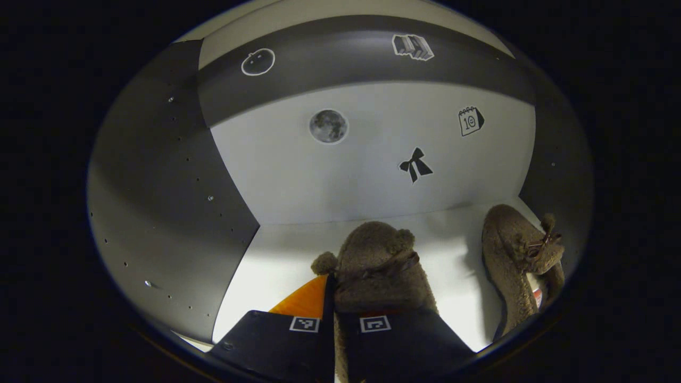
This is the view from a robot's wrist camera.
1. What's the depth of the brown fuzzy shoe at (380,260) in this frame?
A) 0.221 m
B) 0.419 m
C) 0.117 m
C
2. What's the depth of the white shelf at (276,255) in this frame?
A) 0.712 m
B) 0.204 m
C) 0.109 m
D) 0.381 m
B
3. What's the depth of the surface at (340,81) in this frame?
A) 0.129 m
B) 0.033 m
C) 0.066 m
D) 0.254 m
A
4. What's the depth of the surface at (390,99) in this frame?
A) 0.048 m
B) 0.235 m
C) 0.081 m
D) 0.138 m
D
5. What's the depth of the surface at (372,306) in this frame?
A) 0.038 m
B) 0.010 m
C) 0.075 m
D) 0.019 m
C
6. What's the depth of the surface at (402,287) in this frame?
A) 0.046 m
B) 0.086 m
B
